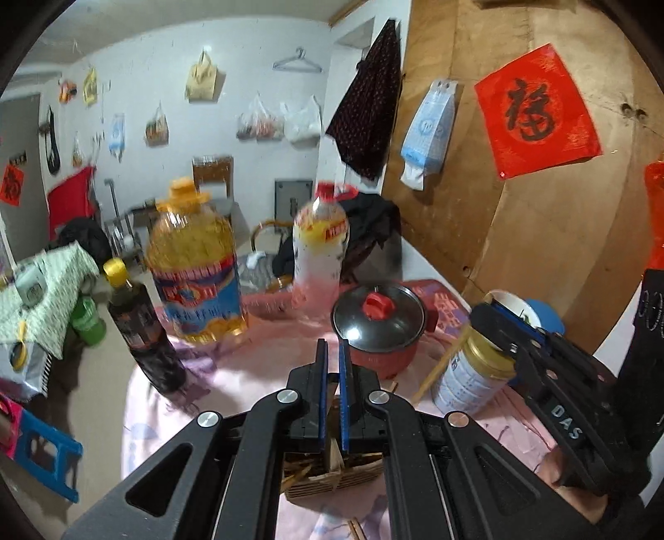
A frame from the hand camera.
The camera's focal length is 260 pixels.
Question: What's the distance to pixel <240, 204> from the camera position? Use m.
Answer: 2.28 m

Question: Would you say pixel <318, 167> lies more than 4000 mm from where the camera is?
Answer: No

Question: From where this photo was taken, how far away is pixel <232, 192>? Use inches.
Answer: 85 in

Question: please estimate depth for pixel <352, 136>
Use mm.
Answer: 1006 mm

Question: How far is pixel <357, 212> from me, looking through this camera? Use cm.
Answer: 95 cm

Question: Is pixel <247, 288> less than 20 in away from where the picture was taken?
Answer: No

